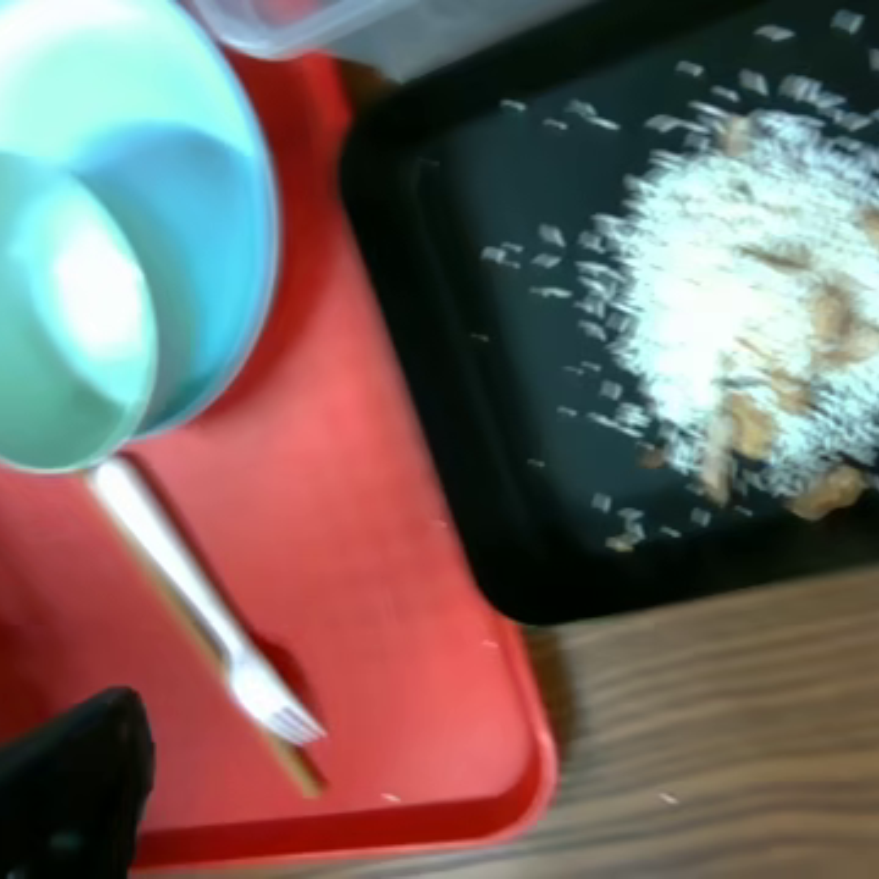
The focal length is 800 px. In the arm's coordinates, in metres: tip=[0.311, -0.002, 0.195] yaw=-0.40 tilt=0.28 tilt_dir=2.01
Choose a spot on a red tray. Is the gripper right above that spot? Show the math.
Red tray: pixel (296, 477)
Spot straight below the gripper: (649, 401)
Error right in the picture ≈ -0.146 m
Error up in the picture ≈ -0.040 m
Picture right, in the arm's axes = (cos(yaw), sin(yaw)) = (cos(-0.40), sin(-0.40)) = (0.921, -0.389)
Picture up, in the arm's axes = (-sin(yaw), cos(yaw)) = (0.389, 0.921)
Move = error right × picture right + error up × picture up = -0.146 × (0.921, -0.389) + (-0.040) × (0.389, 0.921) = (-0.150, 0.020) m
Target = tip + move = (0.311, -0.002) + (-0.150, 0.020) = (0.161, 0.018) m
Length of the move = √((-0.150)² + 0.020²) = 0.151 m
Lined up (within 0.02 m)? 0.151 ≥ 0.02, so no
